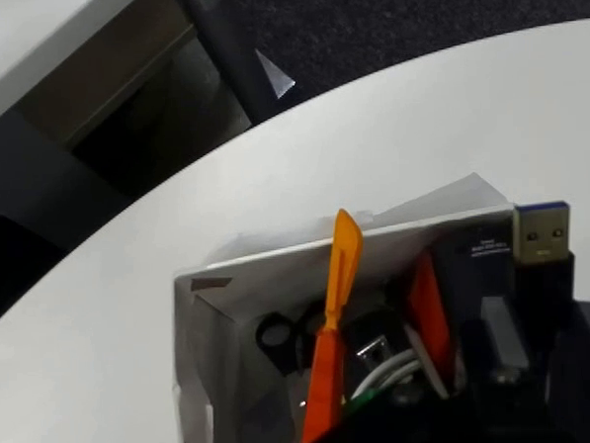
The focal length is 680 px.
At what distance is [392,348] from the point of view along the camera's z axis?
36.9 cm

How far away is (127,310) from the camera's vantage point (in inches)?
17.94

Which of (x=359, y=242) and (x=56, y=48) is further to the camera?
(x=56, y=48)

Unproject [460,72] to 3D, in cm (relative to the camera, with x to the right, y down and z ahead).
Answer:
(11.5, -10.3, 46.2)

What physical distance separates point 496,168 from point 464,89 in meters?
0.063

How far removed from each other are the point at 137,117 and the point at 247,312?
0.645 metres

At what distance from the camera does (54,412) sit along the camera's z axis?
0.442 m

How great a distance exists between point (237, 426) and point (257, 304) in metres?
0.070

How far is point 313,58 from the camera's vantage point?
1364mm

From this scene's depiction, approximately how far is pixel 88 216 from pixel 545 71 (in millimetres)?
487

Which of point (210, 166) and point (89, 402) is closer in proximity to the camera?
point (89, 402)

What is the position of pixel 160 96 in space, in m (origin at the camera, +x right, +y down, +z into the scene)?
(-0.181, -0.173, 1.006)

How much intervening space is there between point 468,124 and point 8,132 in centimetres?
37.5

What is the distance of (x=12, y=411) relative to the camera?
0.448 m

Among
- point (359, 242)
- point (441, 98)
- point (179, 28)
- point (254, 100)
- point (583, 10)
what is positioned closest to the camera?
point (359, 242)

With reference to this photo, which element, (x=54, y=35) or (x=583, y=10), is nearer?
(x=54, y=35)

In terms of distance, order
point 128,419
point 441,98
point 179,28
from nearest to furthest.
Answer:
point 128,419 < point 441,98 < point 179,28

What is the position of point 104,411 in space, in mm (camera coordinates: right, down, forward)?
(-115, 118, 435)

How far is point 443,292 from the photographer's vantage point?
308mm

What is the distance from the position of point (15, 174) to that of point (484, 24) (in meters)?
0.969

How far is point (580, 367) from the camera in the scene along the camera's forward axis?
0.451 feet

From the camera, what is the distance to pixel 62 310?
0.465 metres

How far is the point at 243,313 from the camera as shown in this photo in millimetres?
414
